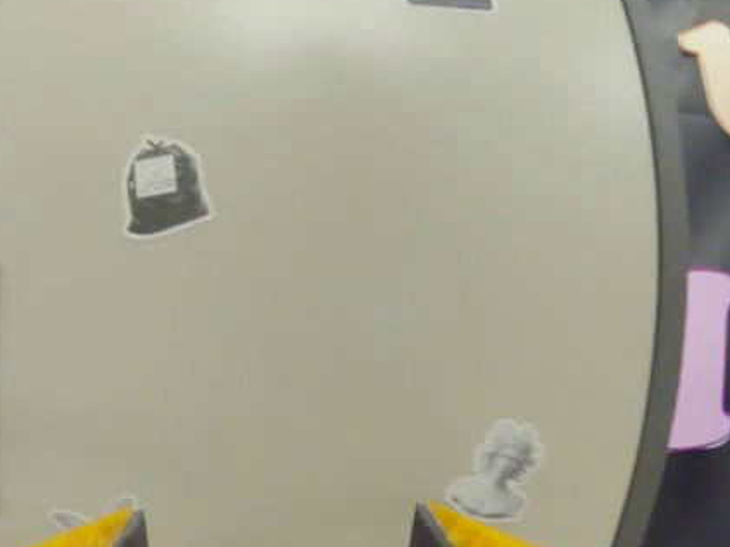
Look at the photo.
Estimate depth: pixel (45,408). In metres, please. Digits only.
0.226

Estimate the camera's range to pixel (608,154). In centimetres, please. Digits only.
23.2

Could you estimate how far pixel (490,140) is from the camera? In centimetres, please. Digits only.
23.5

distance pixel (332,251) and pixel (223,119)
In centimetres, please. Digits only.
8.5

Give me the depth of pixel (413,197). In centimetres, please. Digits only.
23.3

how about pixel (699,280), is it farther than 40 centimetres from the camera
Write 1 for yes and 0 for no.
1

